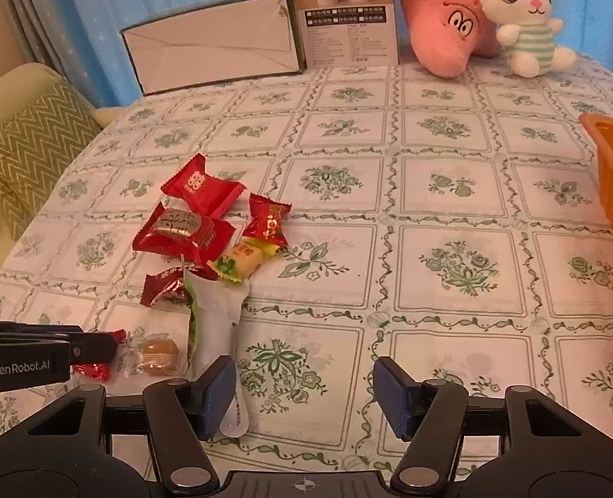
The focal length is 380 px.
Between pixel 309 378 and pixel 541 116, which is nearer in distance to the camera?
pixel 309 378

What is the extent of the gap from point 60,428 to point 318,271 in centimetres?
20.9

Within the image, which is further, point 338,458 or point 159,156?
point 159,156

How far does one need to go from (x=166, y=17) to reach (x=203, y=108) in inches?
6.78

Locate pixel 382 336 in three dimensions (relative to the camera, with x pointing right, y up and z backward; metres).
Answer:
(0.045, -0.051, -0.222)

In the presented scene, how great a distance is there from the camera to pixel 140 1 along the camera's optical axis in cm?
90.3

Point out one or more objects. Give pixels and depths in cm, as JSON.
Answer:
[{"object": "green-edged packet", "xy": [213, 323], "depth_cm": 21.8}]

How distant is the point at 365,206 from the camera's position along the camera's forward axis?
30.3cm

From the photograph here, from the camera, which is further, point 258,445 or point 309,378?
point 309,378

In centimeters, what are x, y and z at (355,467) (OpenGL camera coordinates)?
(2.5, -10.8, -17.1)

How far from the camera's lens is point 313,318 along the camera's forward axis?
23.8 centimetres

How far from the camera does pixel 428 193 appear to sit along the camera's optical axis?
303 mm

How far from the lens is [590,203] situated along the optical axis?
266mm

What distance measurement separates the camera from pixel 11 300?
29.7cm

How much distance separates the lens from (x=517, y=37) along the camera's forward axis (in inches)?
15.99

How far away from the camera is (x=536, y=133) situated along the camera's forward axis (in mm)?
340

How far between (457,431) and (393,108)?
39.2 centimetres

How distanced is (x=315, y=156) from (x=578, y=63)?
525 millimetres
